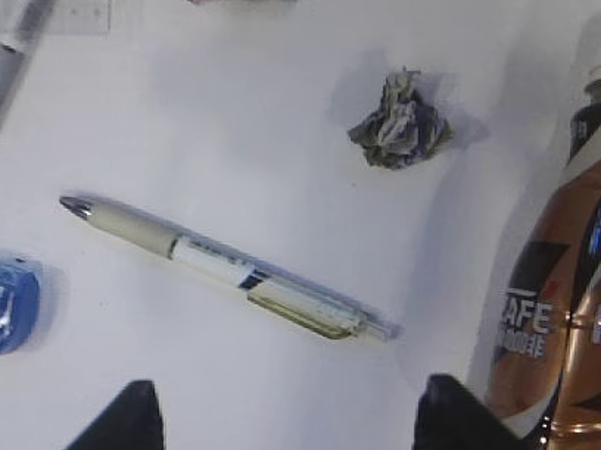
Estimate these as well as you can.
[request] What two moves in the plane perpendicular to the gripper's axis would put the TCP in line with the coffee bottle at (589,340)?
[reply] Right: 9.9 cm, down: 5.0 cm.
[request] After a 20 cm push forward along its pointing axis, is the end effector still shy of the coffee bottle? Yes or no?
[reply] No.
